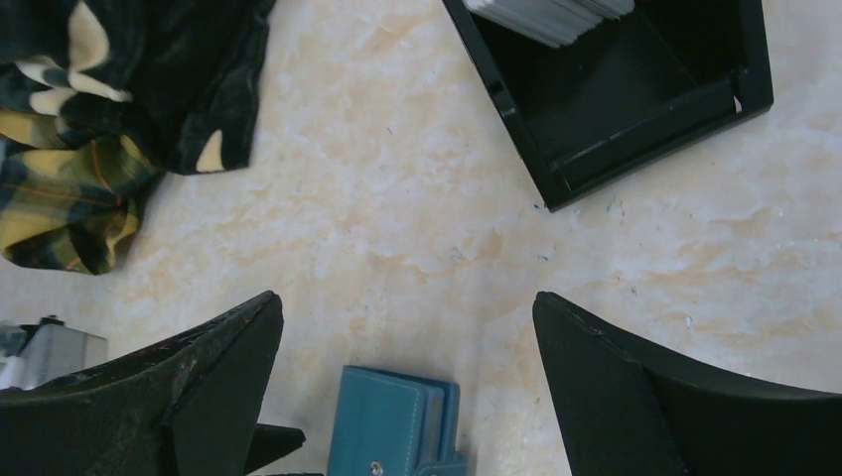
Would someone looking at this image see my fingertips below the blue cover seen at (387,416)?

no

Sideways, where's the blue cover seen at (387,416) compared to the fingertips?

0.6 inches left

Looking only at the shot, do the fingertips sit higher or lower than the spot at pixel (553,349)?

higher

